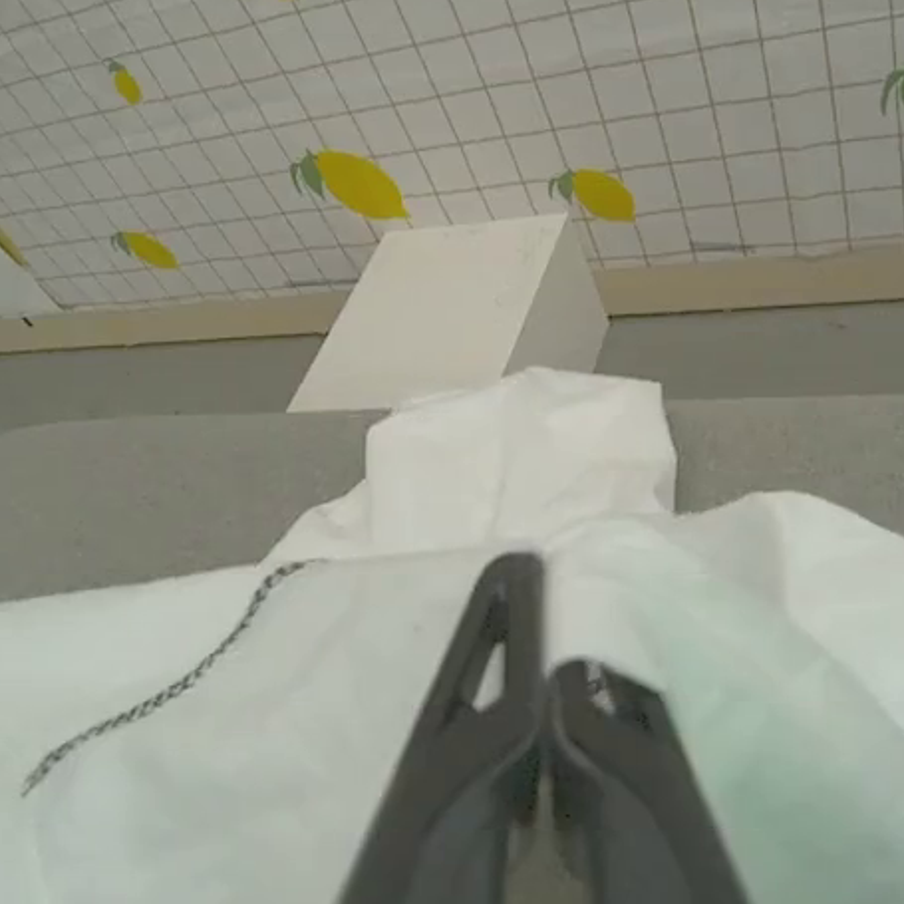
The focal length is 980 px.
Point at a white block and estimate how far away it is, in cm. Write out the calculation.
Position in the image: (477, 308)
Edge pixels: (331, 331), (592, 282)
Size in the image = √((592 - 331)² + (331 - 282)²) = 266 px
Real size ≈ 26.7 cm
Distance from the camera = focal length · real size / size in the image = 980 · 26.7 / 266 = 98.4 cm
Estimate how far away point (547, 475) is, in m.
0.422
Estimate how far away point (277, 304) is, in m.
1.206
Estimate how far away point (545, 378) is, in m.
0.459
